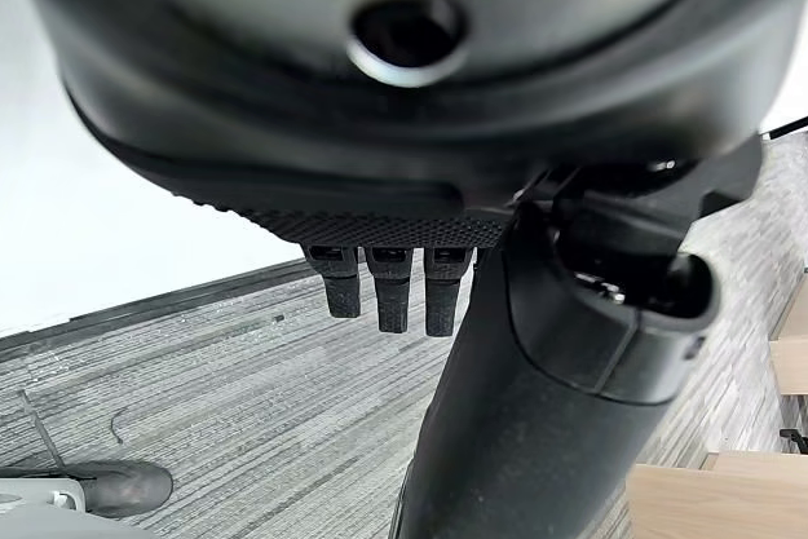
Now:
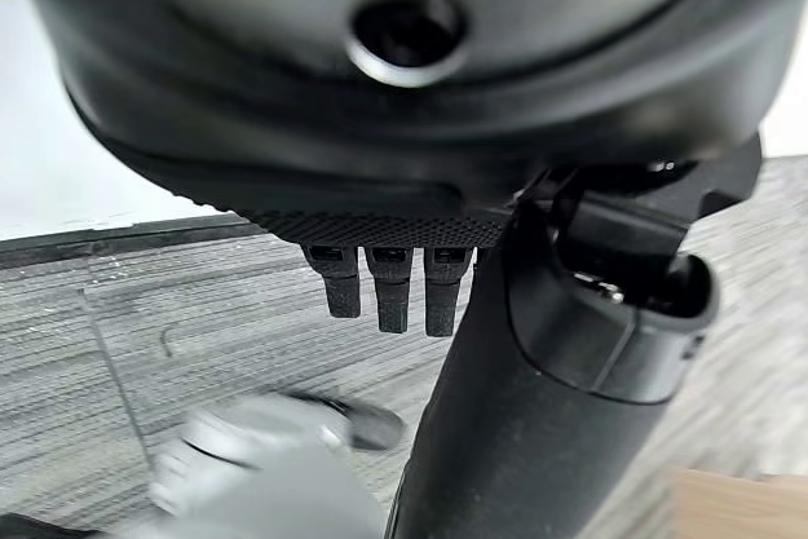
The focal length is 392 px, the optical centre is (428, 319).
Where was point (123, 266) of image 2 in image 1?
[63, 360]
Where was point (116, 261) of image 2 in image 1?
[56, 355]
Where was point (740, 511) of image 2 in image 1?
[685, 498]
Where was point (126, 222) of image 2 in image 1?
[62, 320]
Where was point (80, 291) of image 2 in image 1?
[20, 392]
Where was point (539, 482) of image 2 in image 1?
on the gripper
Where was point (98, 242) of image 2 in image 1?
[35, 342]
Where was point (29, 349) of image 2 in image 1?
out of view
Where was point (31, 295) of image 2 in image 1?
out of view
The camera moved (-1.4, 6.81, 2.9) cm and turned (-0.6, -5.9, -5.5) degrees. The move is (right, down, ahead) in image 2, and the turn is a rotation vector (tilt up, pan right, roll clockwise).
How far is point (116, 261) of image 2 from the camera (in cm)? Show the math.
In image 1: (56, 355)
Lens distortion: small
With the camera's turn undone = (56, 355) rotated by (0.6, 5.9, 5.5) degrees = (125, 317)
Disparity in y = 317 - 261 = 56 px
Pixels from centre = 317 - 319 = -2 px
Depth = (focal length * move down - pixels from centre * move ahead) / disparity = (392 * 6.81 - (-2) * 2.9) / 56 = (2669.52 - (-5.8)) / 56 = 2675.32 / 56 = 47.8 cm
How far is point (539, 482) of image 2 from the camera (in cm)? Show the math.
In image 1: it moves with the camera, so can't triangulate
Depth ≈ 6.2 cm
